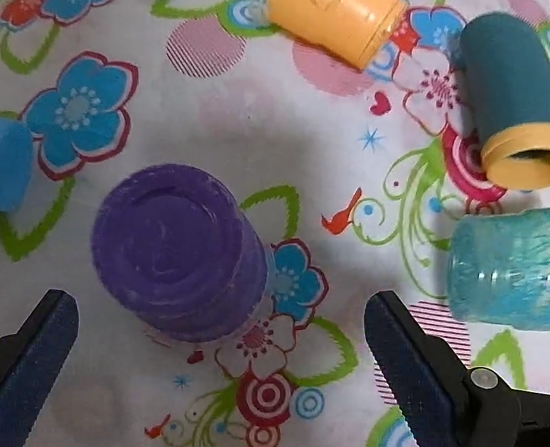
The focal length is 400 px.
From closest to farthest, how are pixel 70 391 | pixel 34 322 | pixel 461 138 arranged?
pixel 34 322
pixel 70 391
pixel 461 138

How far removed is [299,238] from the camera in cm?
21.0

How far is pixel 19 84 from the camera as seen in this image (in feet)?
0.758

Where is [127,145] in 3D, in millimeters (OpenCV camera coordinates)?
(-87, -46, 221)

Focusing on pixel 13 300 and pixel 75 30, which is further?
pixel 75 30

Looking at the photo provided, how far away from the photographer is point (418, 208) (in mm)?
218

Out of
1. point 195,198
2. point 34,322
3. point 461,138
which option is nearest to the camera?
point 34,322

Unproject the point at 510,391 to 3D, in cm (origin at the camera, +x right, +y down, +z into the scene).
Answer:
(5.3, 3.8, 7.1)

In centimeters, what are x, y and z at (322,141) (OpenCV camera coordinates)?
(2.8, -4.7, 22.7)

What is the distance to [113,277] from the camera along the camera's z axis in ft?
0.399

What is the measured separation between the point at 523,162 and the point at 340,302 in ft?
0.473

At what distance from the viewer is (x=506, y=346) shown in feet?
0.647

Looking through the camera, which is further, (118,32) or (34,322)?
(118,32)

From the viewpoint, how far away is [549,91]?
0.603 feet

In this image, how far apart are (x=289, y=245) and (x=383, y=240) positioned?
2.06 inches

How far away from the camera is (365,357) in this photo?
0.194 metres

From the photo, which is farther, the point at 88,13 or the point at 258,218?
the point at 88,13

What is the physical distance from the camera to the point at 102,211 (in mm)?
127

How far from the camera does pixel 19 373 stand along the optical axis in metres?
0.072

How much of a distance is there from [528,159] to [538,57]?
65 mm

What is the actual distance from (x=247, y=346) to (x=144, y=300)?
8.6 centimetres

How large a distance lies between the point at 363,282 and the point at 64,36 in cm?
26.9

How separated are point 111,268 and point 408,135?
18.7 cm
